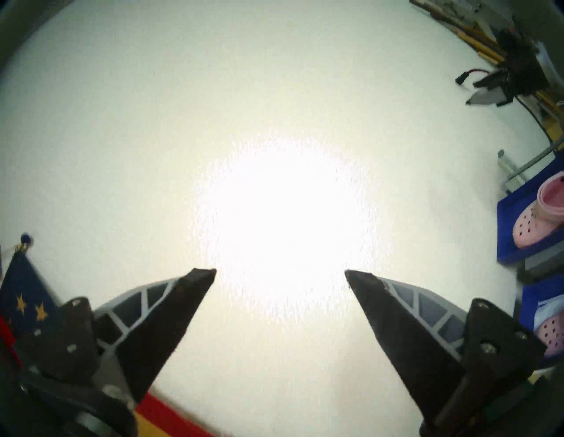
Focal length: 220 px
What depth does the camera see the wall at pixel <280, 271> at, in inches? 12.6 in
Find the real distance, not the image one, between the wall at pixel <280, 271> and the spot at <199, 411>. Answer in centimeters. 22.1 cm
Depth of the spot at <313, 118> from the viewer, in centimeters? 44.3 cm
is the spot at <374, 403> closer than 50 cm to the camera Yes
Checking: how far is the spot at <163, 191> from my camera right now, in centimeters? 33.4 cm
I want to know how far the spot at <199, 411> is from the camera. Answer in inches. 9.3 in
